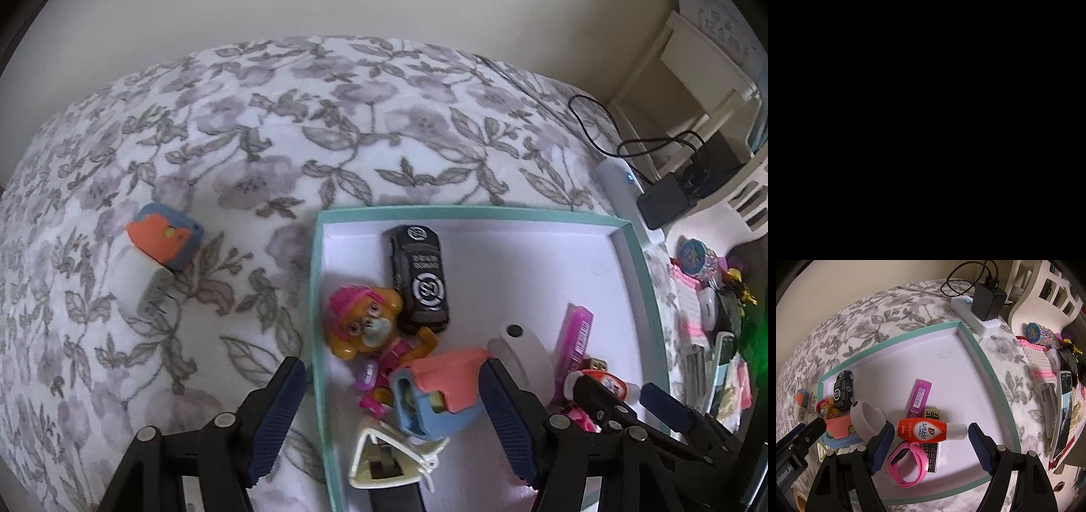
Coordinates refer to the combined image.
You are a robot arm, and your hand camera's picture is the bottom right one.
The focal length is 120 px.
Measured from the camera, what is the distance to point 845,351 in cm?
20.4

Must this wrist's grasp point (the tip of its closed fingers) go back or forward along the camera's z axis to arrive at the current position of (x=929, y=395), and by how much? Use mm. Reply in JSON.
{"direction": "forward", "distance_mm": 36}

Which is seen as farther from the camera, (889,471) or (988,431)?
(988,431)

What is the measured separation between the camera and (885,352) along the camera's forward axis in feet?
0.60

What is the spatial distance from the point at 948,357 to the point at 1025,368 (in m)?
0.15

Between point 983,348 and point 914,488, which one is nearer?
point 914,488

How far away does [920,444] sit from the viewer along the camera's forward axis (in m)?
0.13

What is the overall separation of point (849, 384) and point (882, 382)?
0.06 m

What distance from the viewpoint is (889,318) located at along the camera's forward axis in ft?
0.72

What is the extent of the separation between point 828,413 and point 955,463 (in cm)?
20.7

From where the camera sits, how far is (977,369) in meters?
0.17

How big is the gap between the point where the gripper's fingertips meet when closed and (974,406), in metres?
0.07

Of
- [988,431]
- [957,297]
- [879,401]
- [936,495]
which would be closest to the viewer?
[936,495]

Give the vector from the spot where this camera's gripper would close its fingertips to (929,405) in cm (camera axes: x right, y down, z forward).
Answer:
(-0.2, -2.0, 3.2)

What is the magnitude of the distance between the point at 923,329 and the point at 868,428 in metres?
0.16

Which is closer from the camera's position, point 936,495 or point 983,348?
point 936,495

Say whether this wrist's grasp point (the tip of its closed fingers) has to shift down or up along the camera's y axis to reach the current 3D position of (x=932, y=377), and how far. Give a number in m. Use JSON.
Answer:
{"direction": "up", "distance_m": 0.060}

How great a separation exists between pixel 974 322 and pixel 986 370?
0.10m

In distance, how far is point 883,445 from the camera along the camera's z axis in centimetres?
8.5

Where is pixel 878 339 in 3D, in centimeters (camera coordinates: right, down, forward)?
(-10.5, -10.7, 20.4)

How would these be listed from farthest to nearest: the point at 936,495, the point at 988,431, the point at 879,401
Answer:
the point at 879,401
the point at 988,431
the point at 936,495

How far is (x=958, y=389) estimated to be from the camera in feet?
0.54

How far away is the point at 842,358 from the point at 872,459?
23.9 centimetres

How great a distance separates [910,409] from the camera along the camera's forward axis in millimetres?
150

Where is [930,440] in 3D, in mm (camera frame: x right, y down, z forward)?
(0, 49, 117)

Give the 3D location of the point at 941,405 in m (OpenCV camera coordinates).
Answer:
(0.016, 0.016, 0.161)

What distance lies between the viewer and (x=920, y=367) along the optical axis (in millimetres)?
178
